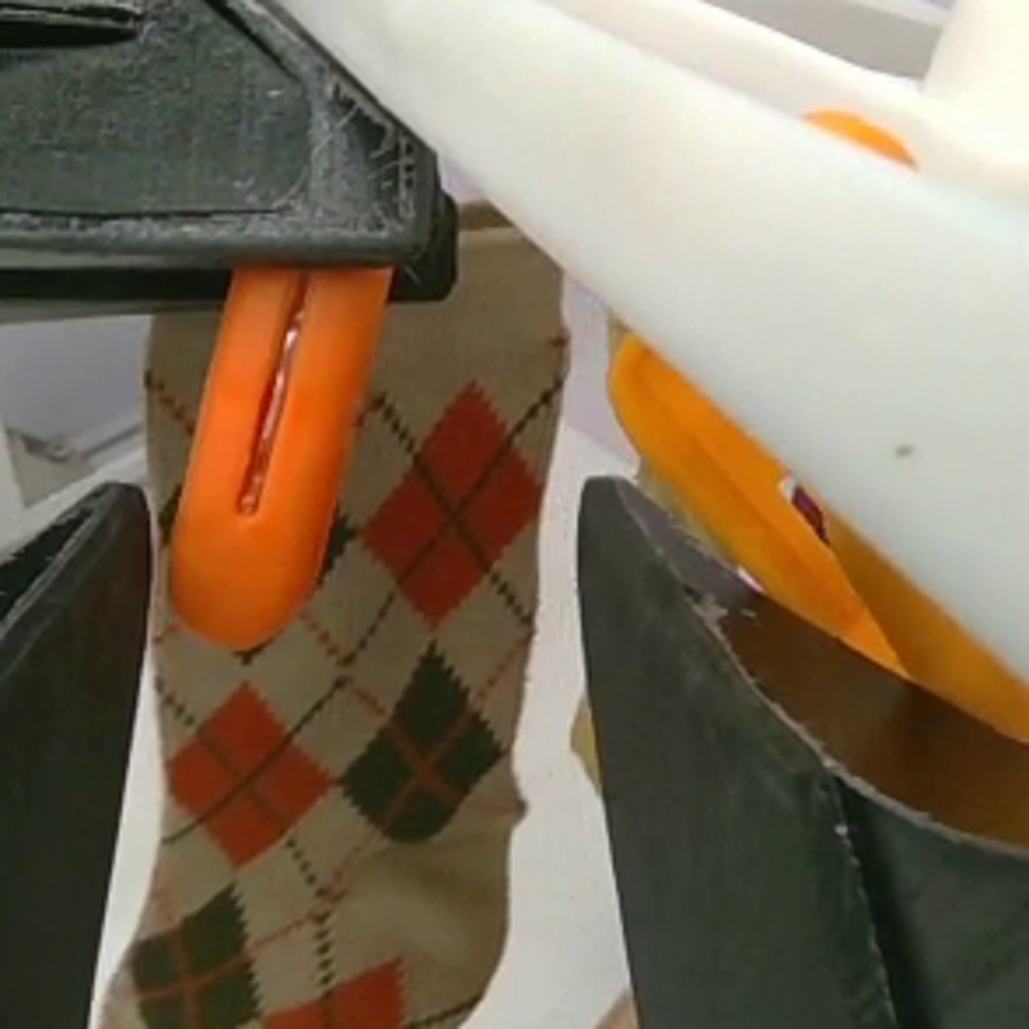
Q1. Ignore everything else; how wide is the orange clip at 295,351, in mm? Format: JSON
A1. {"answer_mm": 15}

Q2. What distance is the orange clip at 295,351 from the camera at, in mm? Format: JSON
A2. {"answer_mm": 138}

